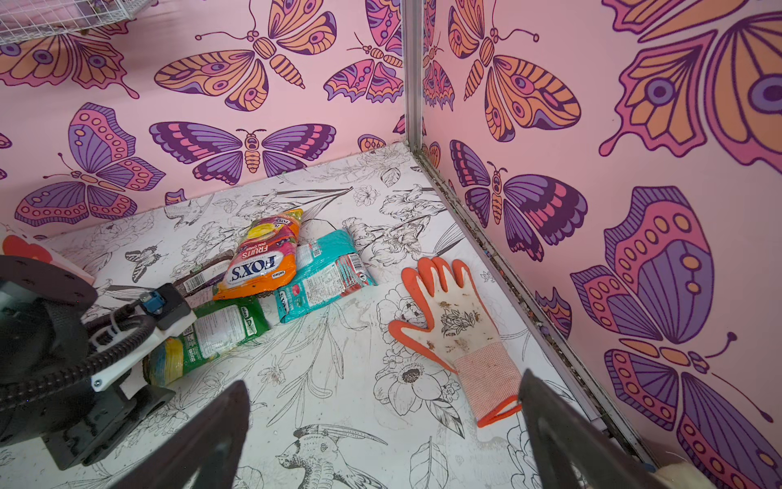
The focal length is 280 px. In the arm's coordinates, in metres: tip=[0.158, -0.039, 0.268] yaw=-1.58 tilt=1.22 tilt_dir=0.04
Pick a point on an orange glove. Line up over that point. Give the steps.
Orange glove: pixel (460, 342)
Spot straight below the gripper: (415, 475)
Offset right in the picture ≈ 0.070 m
Offset up in the picture ≈ 0.124 m
Picture right, in the arm's axes = (cos(yaw), sin(yaw)) = (cos(-1.58), sin(-1.58)) = (-0.009, -1.000)
Picture up, in the arm's axes = (-sin(yaw), cos(yaw)) = (1.000, -0.009)
Move = offset right × picture right + offset up × picture up = 0.070 × (-0.009, -1.000) + 0.124 × (1.000, -0.009) = (0.123, -0.071) m
New position = tip + move = (0.158, -0.039) + (0.123, -0.071) = (0.281, -0.110) m
Distance to move = √(0.123² + (-0.071)²) = 0.142 m
Lined up before moving (within 0.02 m)? 0.142 ≥ 0.02, so no
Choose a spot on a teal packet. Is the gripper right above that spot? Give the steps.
Teal packet: pixel (332, 274)
Spot straight below the gripper: (415, 475)
Offset right in the picture ≈ -0.107 m
Offset up in the picture ≈ 0.228 m
Picture right, in the arm's axes = (cos(yaw), sin(yaw)) = (cos(-1.58), sin(-1.58)) = (-0.009, -1.000)
Picture up, in the arm's axes = (-sin(yaw), cos(yaw)) = (1.000, -0.009)
Move = offset right × picture right + offset up × picture up = -0.107 × (-0.009, -1.000) + 0.228 × (1.000, -0.009) = (0.229, 0.105) m
New position = tip + move = (0.158, -0.039) + (0.229, 0.105) = (0.387, 0.066) m
Distance to move = √(0.229² + 0.105²) = 0.252 m
Lined up (within 0.02 m)? 0.252 ≥ 0.02, so no
